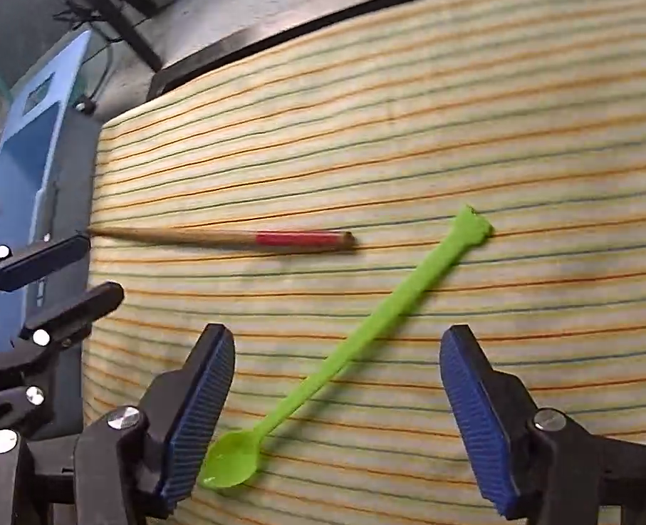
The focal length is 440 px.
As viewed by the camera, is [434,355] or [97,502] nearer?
[97,502]

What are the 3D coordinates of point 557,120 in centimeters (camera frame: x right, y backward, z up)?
(8.6, -13.9, 5.0)

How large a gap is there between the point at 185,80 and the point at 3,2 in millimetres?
299

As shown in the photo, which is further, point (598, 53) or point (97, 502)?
point (598, 53)

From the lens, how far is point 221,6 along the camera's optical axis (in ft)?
1.060

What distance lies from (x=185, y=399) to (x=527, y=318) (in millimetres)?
109

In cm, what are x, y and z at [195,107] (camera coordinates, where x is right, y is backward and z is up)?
(-7.8, -24.8, 9.3)

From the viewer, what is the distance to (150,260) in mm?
246

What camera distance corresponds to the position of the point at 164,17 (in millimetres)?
370

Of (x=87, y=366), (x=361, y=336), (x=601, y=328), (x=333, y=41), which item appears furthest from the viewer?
(x=87, y=366)

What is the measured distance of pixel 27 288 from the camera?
242 mm

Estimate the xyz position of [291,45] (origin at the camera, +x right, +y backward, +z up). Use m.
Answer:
(-0.017, -0.210, 0.113)

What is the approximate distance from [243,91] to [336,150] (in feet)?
0.250

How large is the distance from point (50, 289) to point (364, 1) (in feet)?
0.924

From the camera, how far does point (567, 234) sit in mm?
133

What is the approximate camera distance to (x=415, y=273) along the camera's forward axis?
6.20 inches

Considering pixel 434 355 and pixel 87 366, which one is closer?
pixel 434 355

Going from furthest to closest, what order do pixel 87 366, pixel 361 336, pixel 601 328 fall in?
pixel 87 366 → pixel 361 336 → pixel 601 328

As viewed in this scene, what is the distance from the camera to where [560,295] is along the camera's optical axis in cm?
13.1

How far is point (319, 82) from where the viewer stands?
0.662 feet

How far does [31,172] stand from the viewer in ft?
1.245

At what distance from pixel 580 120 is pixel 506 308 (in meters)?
0.074

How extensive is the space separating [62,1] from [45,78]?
5.37 inches
